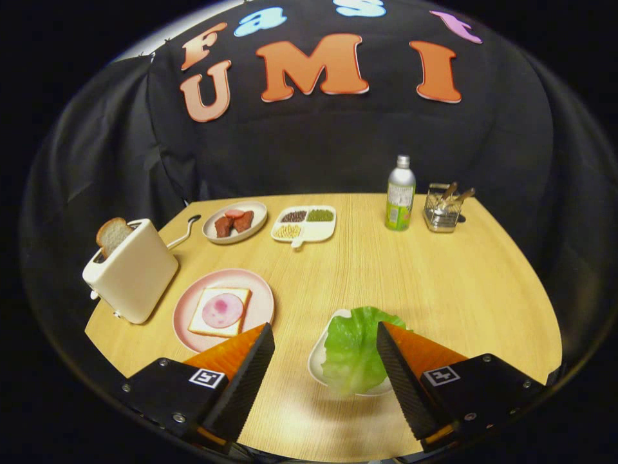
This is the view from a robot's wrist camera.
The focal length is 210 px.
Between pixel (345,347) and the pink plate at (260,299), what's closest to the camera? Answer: pixel (345,347)
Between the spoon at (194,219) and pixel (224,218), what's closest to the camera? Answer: pixel (224,218)
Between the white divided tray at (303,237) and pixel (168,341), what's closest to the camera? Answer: pixel (168,341)
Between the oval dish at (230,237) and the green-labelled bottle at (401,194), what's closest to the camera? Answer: green-labelled bottle
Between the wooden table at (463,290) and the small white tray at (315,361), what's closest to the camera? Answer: small white tray
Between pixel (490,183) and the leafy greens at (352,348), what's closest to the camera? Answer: leafy greens at (352,348)
